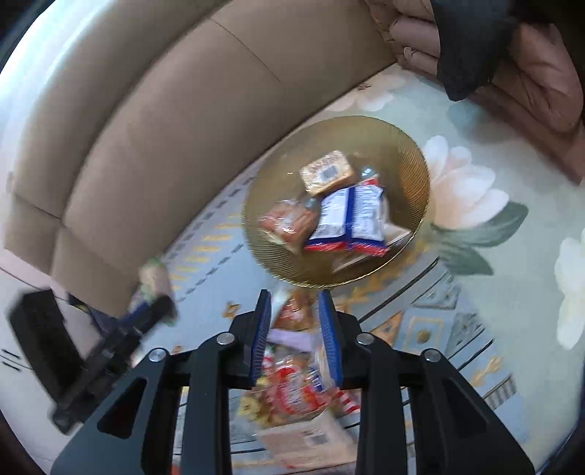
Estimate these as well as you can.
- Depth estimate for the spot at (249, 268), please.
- Roughly 39.6 centimetres from the viewpoint.
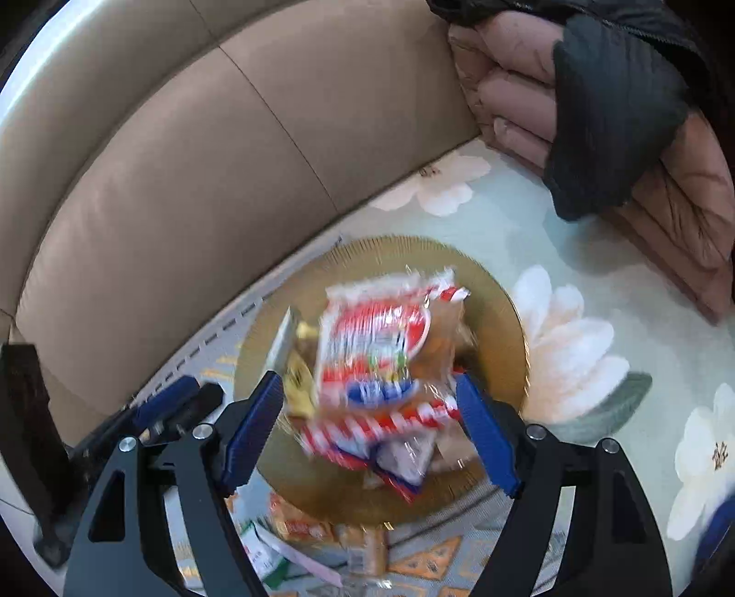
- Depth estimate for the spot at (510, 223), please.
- Roughly 32.9 centimetres from the viewpoint.
